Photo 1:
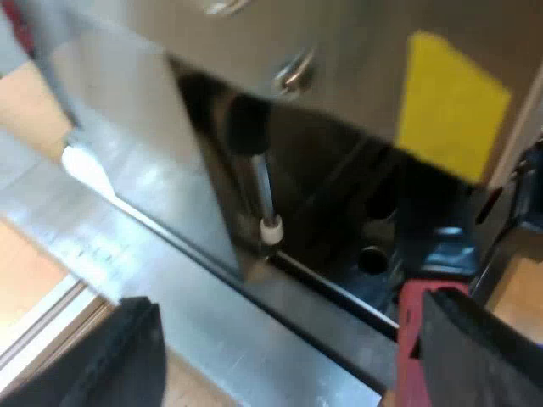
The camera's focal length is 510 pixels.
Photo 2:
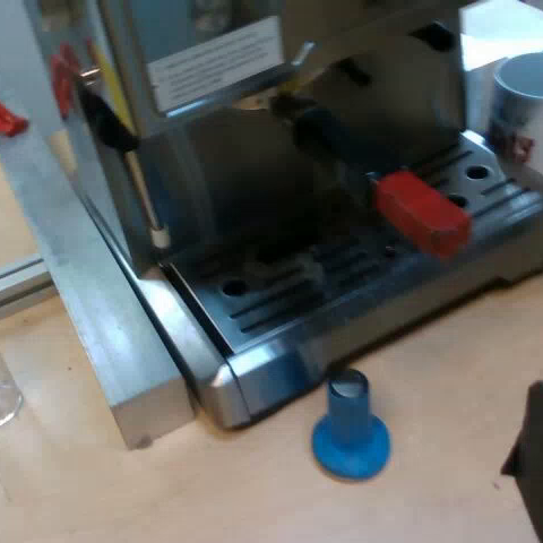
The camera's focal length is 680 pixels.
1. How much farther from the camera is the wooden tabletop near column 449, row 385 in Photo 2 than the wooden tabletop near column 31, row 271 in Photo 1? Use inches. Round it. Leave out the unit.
4
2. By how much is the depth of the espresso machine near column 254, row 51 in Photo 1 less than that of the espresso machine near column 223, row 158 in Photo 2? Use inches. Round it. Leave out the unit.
14
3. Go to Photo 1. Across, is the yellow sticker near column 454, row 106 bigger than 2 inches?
No
